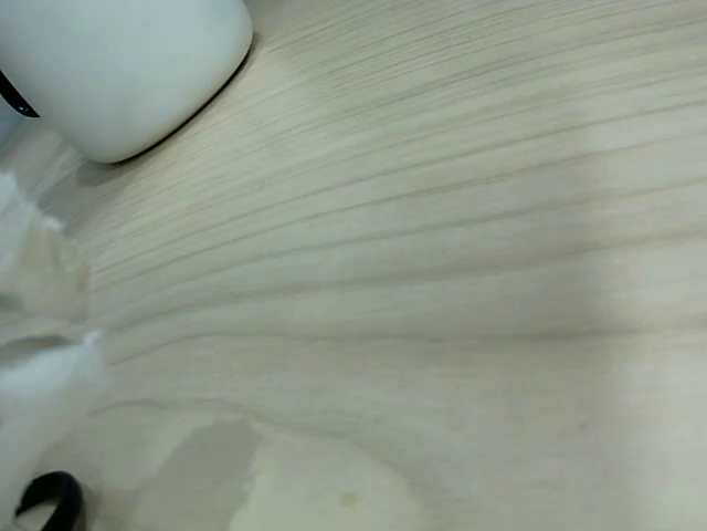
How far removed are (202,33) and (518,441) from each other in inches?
6.21

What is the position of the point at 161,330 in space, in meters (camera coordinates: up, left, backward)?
(-0.009, 0.043, -0.122)

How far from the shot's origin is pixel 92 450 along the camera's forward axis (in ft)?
0.36

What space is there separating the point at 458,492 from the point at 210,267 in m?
0.08

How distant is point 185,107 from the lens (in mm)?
186

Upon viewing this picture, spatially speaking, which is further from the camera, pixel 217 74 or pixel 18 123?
pixel 18 123

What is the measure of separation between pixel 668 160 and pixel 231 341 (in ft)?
0.25

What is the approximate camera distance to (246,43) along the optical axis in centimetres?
20.1

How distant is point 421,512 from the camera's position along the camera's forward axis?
69mm

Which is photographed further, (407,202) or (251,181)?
(251,181)

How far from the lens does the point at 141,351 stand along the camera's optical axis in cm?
12.1

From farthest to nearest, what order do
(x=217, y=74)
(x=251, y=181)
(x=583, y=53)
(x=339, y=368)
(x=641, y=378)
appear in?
1. (x=217, y=74)
2. (x=251, y=181)
3. (x=583, y=53)
4. (x=339, y=368)
5. (x=641, y=378)

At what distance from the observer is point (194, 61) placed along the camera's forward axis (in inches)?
7.07

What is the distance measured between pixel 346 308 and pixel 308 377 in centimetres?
1.2

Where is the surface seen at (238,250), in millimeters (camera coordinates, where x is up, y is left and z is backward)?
(6, 28, -126)

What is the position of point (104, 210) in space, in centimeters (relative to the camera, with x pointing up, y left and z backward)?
(2.2, 8.7, -18.7)

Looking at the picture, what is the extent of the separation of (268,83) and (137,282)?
7.2 centimetres

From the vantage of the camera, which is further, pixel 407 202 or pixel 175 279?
pixel 175 279

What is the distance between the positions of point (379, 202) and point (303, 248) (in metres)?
0.02

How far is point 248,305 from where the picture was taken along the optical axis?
112 mm

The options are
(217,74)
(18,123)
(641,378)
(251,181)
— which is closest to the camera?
(641,378)

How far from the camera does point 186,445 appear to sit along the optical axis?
97 millimetres

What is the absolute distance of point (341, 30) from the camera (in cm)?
18.0
